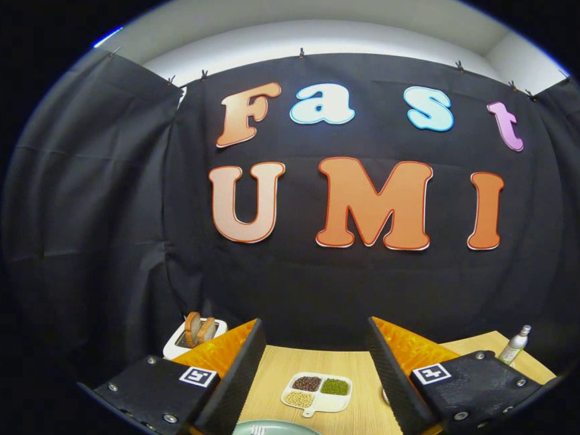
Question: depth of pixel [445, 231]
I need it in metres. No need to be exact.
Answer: 0.55 metres.

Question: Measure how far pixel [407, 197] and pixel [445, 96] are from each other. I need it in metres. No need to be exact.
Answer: 0.51 metres.

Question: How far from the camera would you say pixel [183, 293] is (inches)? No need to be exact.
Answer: 32 inches.

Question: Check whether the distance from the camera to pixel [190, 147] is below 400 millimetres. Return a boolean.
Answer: False

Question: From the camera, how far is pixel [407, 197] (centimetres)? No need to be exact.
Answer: 58 centimetres.

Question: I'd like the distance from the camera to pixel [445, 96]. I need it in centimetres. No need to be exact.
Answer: 53 centimetres.

